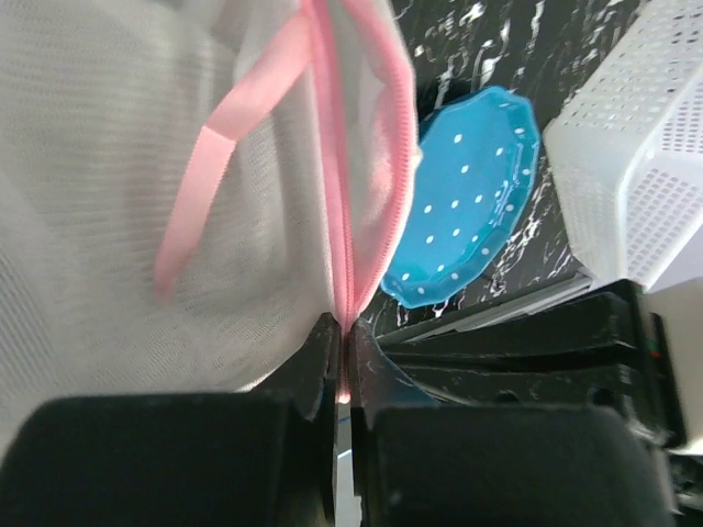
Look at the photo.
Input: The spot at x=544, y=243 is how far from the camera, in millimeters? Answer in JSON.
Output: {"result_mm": 560}
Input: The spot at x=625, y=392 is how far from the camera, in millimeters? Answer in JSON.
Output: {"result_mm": 138}
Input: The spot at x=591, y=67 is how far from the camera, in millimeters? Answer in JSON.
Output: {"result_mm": 427}
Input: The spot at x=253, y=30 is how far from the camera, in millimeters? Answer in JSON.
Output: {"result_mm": 210}
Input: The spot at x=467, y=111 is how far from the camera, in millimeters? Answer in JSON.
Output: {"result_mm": 320}
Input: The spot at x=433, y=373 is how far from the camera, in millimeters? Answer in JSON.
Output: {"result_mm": 178}
